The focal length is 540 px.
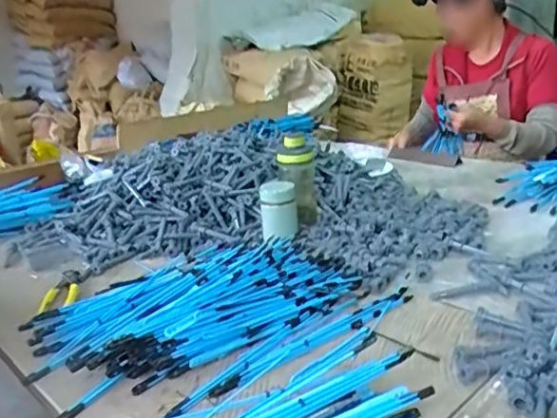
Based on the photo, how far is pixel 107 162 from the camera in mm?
1335

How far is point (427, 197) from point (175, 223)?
0.519m

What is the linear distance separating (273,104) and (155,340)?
215.3cm

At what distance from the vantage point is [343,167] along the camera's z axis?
3.968ft

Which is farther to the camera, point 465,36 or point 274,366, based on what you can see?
point 465,36

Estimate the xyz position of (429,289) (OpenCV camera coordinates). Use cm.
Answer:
(22.0, 11.7, 78.5)

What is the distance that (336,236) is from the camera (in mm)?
949

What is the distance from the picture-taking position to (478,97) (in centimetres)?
156.7

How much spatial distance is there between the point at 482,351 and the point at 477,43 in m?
1.238

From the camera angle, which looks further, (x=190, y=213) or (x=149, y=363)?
(x=190, y=213)

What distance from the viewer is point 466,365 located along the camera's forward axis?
1.979ft

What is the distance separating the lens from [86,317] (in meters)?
0.719

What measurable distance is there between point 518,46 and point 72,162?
1.264 metres

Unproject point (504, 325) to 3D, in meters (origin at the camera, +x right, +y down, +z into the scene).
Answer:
(0.283, 0.146, 0.674)

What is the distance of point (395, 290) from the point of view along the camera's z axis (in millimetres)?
794

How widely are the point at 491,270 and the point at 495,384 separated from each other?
0.274m

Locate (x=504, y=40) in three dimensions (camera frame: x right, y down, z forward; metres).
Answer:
(0.655, -0.489, 1.558)

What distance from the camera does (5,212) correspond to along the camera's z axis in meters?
1.121

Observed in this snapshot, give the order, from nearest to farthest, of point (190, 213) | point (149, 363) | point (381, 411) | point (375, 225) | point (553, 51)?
point (381, 411), point (149, 363), point (375, 225), point (190, 213), point (553, 51)

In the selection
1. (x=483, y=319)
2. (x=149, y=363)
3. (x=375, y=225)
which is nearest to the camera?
(x=149, y=363)

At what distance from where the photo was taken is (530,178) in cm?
113.6

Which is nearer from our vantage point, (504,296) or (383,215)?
(504,296)

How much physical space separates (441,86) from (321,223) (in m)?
0.900
